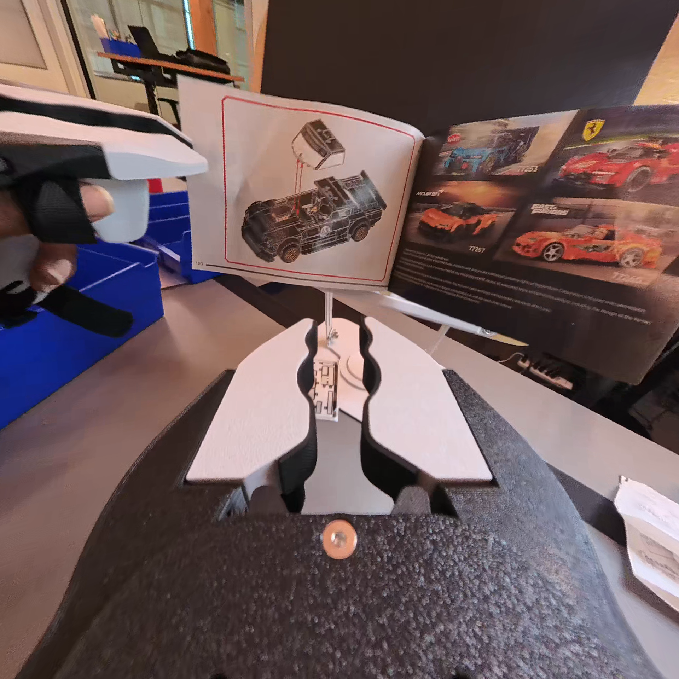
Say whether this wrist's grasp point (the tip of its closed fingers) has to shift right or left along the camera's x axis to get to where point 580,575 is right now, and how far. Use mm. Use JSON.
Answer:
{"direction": "right", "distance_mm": 41}

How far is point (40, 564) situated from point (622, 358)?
403mm

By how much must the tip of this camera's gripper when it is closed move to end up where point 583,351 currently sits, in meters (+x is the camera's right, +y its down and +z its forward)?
(0.130, 0.014, 0.007)

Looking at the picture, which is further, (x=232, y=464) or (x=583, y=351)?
(x=583, y=351)

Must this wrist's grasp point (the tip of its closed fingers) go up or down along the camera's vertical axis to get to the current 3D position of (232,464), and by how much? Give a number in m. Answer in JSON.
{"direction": "down", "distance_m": 0.037}

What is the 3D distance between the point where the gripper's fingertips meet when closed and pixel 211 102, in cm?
17.9

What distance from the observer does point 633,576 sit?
0.859ft

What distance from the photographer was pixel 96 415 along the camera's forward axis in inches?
12.15

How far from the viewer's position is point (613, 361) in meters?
0.144

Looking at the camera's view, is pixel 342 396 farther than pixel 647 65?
Yes

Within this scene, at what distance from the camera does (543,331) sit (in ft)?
0.541

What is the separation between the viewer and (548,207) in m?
0.158

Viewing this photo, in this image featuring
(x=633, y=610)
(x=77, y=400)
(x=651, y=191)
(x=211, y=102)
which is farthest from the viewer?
(x=77, y=400)

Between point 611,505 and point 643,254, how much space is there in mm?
326

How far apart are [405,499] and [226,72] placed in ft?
12.104

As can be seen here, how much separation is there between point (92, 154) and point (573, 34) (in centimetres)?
30.5

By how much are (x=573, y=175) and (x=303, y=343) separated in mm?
167

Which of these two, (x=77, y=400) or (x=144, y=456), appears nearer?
(x=144, y=456)

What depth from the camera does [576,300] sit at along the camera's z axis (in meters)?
0.151

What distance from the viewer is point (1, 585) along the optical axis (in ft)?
0.662

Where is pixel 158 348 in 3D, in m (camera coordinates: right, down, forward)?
(-0.251, 0.013, 0.396)

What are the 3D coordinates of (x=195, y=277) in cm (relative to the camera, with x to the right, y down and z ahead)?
(-26.6, -11.4, 52.5)

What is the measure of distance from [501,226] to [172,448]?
202mm

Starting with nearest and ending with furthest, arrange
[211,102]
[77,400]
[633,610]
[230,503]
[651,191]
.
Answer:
[230,503] → [651,191] → [211,102] → [633,610] → [77,400]

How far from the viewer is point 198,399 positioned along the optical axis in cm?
8.3

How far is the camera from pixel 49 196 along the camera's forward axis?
4.98 inches

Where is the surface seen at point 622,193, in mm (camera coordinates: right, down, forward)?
(135, -70, 136)
